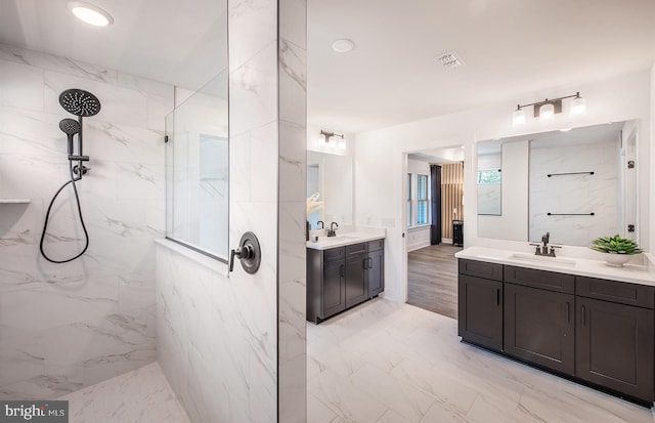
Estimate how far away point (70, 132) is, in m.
1.984
